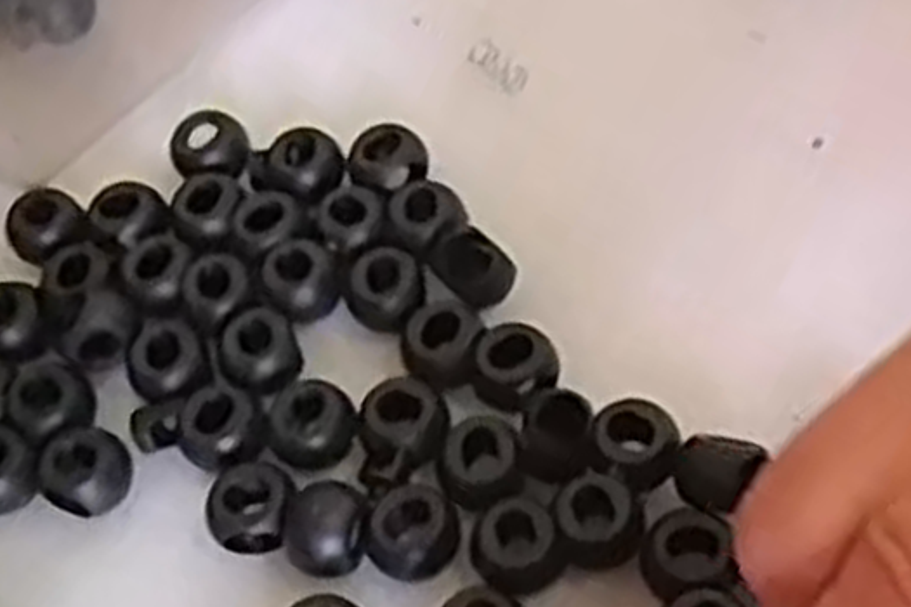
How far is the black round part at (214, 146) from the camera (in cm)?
34.2
